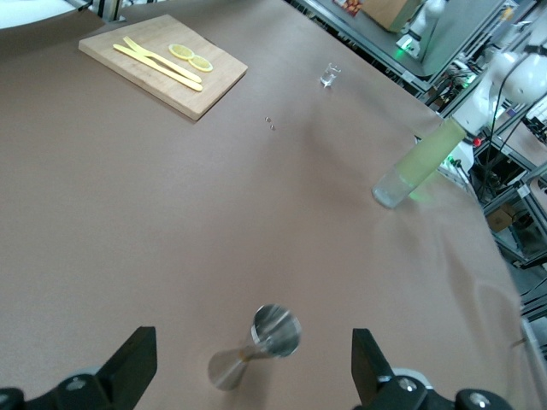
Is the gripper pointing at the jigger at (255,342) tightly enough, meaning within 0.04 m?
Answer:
No.
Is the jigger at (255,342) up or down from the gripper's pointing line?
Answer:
down
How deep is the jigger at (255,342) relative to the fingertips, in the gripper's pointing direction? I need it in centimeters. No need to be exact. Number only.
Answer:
11
